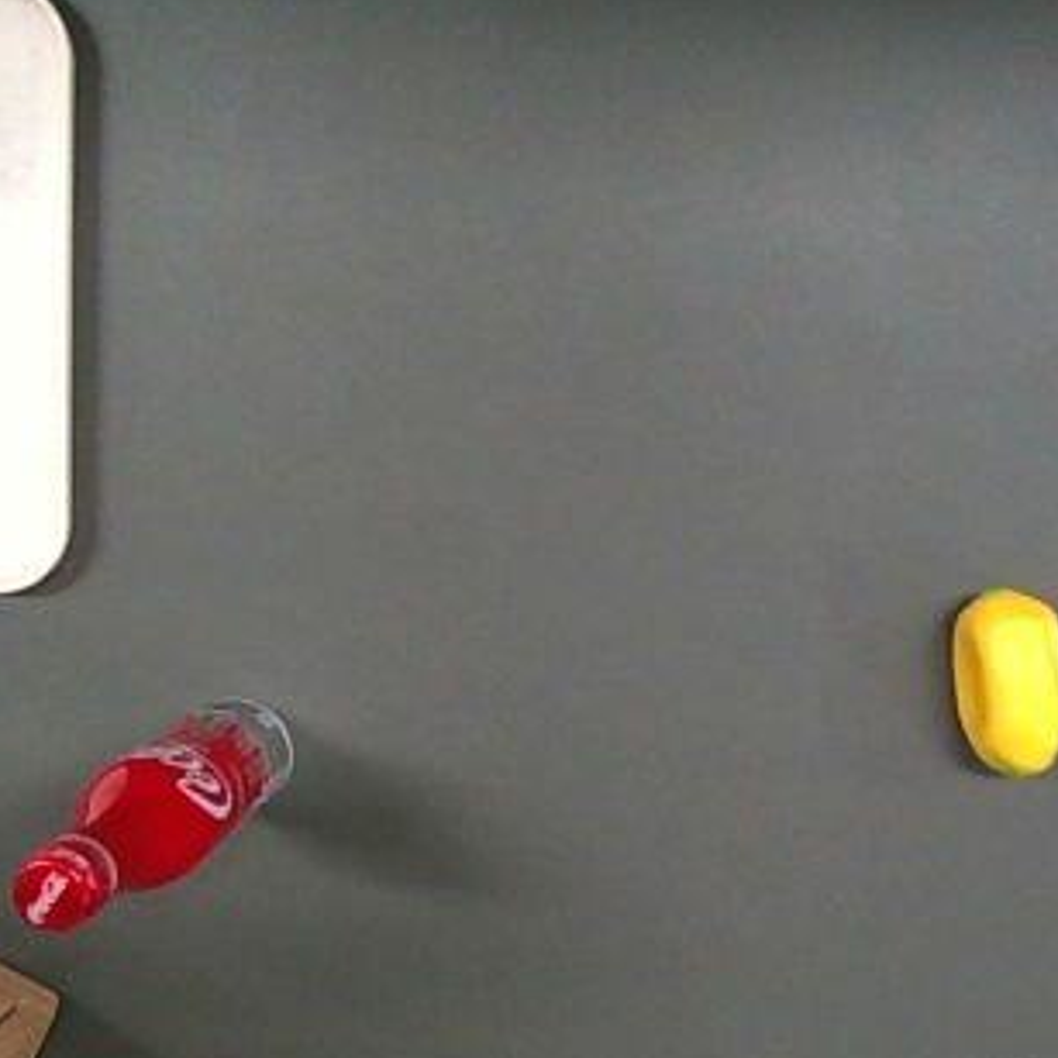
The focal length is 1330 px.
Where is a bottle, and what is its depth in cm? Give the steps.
Location: (180, 794)
Edges: (106, 769), (194, 865)
Span in pixels = √((194 - 106)² + (865 - 769)²) = 130 px
Actual span ≈ 5.0 cm
Depth = focal length · actual span / span in pixels = 1330 · 5.0 / 130 = 51.2 cm
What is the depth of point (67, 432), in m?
0.60
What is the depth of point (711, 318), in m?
0.59
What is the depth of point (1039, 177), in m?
0.58
